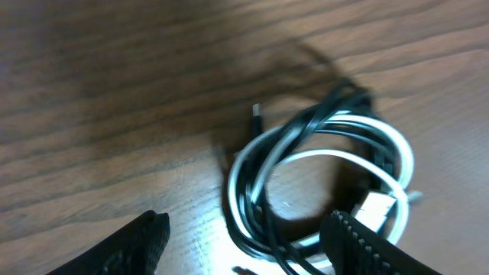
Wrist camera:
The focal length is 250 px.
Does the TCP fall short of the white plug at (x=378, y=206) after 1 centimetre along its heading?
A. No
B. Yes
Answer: B.
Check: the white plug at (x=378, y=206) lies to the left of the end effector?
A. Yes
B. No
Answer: B.
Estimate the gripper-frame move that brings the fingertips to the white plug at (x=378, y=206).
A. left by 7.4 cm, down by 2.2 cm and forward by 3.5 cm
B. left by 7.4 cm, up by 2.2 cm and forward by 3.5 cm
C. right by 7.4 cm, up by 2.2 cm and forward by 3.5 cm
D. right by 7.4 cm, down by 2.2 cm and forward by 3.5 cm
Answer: D.
